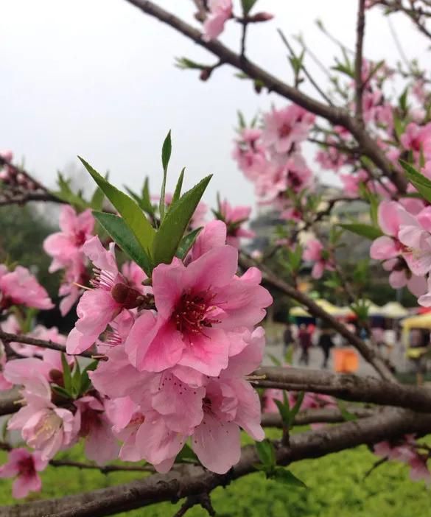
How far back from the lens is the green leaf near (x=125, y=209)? Close to 236 millimeters.
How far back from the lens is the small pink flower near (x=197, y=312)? Close to 233 millimeters.
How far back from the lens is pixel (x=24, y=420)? Close to 278 millimeters.
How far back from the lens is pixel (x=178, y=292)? Close to 231 millimeters.
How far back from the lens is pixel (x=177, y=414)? Close to 231 millimeters.
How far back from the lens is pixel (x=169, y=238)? Close to 233 millimeters.
